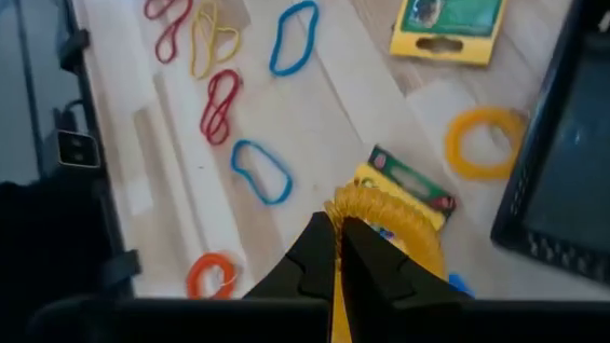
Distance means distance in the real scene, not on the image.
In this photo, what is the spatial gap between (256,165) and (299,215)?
0.203 ft

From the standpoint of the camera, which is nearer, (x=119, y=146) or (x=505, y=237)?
(x=505, y=237)

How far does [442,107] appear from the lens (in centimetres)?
25.1

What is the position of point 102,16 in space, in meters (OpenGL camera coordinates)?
(-0.263, 0.200, -0.446)

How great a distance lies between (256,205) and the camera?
0.307 m

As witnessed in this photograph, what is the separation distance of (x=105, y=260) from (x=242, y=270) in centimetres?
17.4

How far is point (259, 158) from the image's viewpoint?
0.313 meters

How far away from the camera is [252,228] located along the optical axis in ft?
1.005

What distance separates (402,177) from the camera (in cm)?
25.5

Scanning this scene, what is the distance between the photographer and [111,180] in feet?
1.292

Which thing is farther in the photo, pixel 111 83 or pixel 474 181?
pixel 111 83

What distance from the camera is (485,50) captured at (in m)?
0.235

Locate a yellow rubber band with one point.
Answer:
[381,219]

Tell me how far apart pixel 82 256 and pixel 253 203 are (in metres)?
0.244

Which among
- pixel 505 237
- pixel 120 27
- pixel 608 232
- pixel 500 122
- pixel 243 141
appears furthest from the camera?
pixel 120 27

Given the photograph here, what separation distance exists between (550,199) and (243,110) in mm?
248

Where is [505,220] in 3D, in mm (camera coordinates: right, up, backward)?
(103, -25, -180)

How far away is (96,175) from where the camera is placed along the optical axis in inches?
15.44
